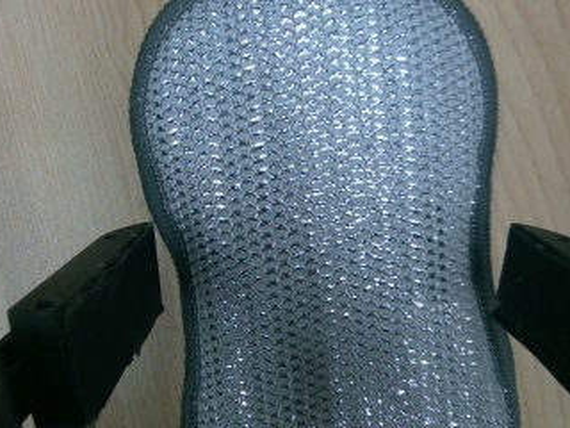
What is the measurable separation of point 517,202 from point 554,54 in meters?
0.05

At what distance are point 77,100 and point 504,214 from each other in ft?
0.47

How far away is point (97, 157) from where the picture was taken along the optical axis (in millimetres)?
125

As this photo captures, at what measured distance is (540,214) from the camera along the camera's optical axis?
0.406 feet

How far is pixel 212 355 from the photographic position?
0.11 m

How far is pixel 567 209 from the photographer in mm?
124

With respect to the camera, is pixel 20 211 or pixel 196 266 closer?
pixel 196 266

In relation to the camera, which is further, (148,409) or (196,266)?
(148,409)

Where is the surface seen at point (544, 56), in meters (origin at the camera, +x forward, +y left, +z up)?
(0.118, -0.081, 0.049)

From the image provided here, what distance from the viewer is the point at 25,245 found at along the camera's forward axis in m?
0.13

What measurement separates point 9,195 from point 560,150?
0.18 meters

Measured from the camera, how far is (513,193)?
12.3cm

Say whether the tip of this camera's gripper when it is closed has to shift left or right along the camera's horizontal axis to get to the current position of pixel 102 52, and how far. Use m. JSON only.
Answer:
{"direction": "left", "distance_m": 0.068}

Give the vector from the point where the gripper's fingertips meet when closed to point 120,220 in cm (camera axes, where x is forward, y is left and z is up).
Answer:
(1.5, 6.5, 0.4)

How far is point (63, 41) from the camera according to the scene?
0.12m

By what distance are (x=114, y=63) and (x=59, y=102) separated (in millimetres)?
21

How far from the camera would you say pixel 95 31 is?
0.398 ft

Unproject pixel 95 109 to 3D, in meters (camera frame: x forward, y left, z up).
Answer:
(0.123, 0.060, 0.033)

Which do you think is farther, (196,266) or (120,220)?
(120,220)

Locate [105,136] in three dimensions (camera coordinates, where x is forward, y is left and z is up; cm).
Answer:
(12.4, 5.7, 2.5)

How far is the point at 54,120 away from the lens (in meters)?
0.12

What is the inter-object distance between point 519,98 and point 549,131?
14mm

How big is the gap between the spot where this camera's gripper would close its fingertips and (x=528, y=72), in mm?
83

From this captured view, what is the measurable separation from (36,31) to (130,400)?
0.12 meters

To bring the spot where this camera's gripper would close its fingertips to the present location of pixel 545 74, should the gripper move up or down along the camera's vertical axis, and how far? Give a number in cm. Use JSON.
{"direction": "up", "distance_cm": 5.0}
